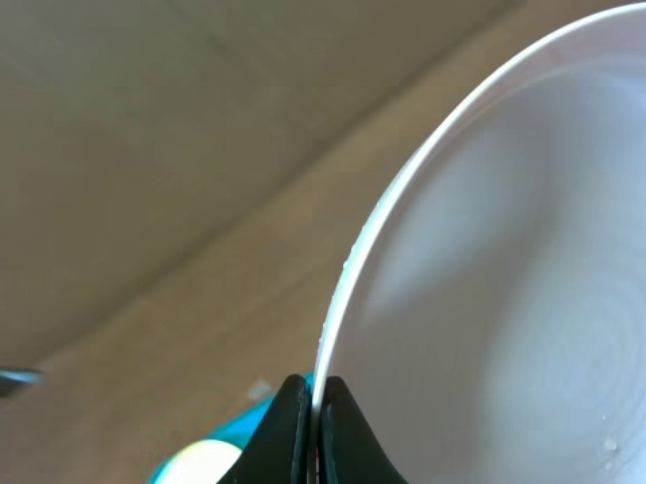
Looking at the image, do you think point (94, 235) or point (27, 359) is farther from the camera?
point (27, 359)

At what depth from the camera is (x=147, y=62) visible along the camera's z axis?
0.452m

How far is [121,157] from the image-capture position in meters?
0.531

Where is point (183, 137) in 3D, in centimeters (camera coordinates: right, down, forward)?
(-17.0, -12.7, 53.0)

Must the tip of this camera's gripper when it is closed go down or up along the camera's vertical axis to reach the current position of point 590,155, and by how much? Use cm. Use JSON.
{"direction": "up", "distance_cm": 5.7}

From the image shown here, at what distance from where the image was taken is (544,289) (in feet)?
0.419

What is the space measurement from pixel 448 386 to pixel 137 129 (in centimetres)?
49.2

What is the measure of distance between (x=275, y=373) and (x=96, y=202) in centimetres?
33.0

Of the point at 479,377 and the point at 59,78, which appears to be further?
the point at 59,78

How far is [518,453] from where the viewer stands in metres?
0.133

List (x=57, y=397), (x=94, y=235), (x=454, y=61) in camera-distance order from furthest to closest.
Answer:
(x=57, y=397), (x=94, y=235), (x=454, y=61)

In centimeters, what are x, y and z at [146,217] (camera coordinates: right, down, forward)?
(-25.0, -3.5, 61.2)

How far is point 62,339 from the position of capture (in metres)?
0.791

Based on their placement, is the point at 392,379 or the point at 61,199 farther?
the point at 61,199

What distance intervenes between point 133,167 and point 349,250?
0.291 meters

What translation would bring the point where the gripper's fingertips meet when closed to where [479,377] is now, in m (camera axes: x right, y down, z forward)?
(0.047, 0.005, 0.030)

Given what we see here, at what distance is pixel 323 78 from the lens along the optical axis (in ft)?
1.687

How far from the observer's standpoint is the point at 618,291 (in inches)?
5.25

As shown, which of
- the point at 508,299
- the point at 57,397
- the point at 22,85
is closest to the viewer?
the point at 508,299

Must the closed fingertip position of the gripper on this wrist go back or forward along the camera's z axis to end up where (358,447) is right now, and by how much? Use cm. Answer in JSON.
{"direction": "back", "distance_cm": 3.1}

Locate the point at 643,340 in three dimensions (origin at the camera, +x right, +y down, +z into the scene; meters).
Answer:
(0.102, 0.031, 0.139)

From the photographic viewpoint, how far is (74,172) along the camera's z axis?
53.1 cm

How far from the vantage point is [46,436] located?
2.388 feet

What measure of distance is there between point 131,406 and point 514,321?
2.060 feet

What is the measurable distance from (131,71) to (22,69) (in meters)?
0.103

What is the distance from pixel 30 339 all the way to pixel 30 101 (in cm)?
50.2

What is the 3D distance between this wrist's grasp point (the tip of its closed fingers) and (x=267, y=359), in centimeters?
42.0
